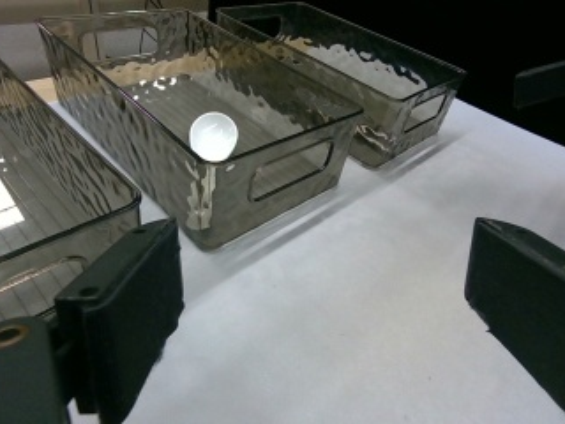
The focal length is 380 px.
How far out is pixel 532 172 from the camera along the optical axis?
0.43m

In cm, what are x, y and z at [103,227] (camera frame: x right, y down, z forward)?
(-8.2, 0.7, 17.8)

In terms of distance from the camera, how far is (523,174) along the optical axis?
424 millimetres

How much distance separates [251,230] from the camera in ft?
0.95

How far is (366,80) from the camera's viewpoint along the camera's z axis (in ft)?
1.67

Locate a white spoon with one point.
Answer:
(214, 135)

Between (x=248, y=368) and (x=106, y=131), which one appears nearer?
(x=248, y=368)

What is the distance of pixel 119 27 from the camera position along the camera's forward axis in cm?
39.1

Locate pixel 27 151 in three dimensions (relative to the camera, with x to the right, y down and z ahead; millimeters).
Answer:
(-206, -49, 314)

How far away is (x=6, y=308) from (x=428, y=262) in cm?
27.9

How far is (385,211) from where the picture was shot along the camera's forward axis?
0.34m

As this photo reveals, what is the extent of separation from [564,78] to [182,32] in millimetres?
374

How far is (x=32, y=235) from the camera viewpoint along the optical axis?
10.03 inches

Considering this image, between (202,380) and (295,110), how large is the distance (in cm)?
25.0

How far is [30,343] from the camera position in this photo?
0.05 m

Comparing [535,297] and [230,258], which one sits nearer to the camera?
[535,297]

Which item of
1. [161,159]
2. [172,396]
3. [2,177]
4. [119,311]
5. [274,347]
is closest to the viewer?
[119,311]
